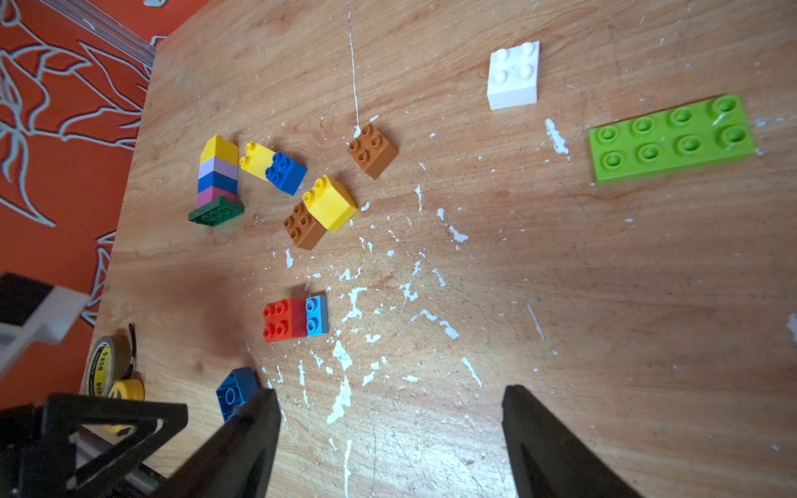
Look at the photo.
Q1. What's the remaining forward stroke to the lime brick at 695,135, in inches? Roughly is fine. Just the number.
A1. 4

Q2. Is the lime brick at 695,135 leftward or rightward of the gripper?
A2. right

